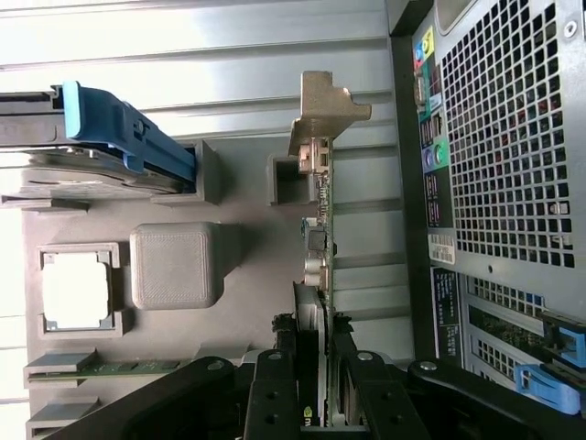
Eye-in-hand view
<question>Check whether the distance from the camera to the open computer case at [513, 137] exceeds 14in.</question>
<answer>No.</answer>
<question>Check whether the distance from the camera to the grey parts tray at [253, 274] exceeds 7in.</question>
<answer>Yes.</answer>
<question>Check whether the distance from the camera to the spot at [523, 361] exceeds 3.9in.</question>
<answer>Yes.</answer>
<question>Check whether the distance from the camera to the spot at [490, 214] exceeds 10in.</question>
<answer>No.</answer>
<question>Check whether the distance from the camera to the spot at [132, 155] exceeds 3in.</question>
<answer>Yes.</answer>
